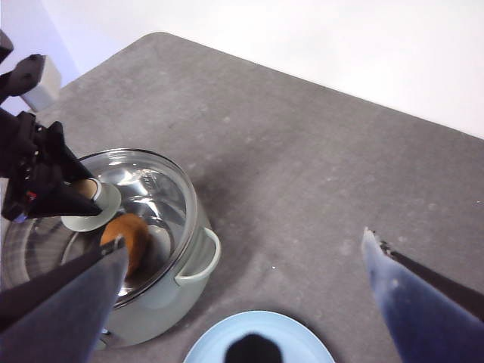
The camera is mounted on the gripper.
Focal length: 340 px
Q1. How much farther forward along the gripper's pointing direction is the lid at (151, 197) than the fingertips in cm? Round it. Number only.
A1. 36

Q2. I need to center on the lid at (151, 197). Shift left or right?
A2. left

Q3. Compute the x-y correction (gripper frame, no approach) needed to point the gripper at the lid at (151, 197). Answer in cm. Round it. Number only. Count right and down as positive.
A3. -15, 14

